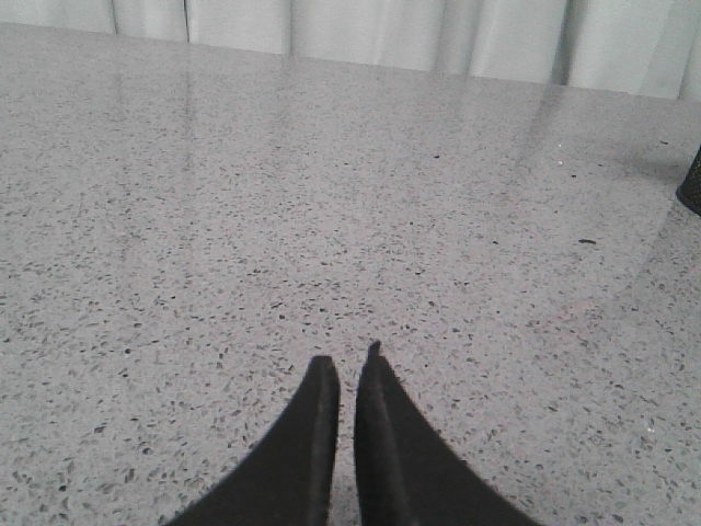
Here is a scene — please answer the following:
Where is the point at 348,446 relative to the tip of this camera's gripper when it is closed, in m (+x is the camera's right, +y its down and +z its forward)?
(0.000, 0.032, 0.056)

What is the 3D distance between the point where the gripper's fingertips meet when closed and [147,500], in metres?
0.074

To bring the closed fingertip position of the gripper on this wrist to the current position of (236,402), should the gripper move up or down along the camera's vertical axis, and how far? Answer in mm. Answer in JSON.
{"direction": "down", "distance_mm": 21}

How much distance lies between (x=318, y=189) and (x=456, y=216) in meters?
0.082

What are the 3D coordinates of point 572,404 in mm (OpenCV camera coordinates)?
(80, 59, 197)

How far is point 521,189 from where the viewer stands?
354 mm

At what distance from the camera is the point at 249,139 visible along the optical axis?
0.371m

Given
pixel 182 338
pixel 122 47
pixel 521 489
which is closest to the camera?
pixel 521 489

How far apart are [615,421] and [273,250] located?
158 mm

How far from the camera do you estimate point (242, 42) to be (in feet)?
1.881

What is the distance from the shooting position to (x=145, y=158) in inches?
12.89

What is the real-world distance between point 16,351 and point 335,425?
0.498 ft

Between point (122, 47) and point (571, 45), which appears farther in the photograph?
point (571, 45)

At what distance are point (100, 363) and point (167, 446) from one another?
44 mm

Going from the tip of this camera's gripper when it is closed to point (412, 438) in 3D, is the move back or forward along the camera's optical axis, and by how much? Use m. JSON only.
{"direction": "back", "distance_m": 0.035}

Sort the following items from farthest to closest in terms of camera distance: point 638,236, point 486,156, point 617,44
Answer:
point 617,44 → point 486,156 → point 638,236

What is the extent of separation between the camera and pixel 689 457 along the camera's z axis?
0.599ft

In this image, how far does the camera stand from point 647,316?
250 millimetres

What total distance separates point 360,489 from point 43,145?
1.014 ft

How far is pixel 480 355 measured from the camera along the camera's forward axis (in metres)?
0.213

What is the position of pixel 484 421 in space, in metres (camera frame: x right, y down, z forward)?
(0.046, 0.062, 0.186)

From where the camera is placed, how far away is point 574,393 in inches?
7.93

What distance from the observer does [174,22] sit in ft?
1.842

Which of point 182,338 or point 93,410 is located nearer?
point 93,410

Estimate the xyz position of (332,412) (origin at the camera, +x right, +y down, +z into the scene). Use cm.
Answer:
(-0.3, 2.8, 8.9)

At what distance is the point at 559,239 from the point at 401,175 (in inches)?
4.12

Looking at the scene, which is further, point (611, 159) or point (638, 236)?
point (611, 159)
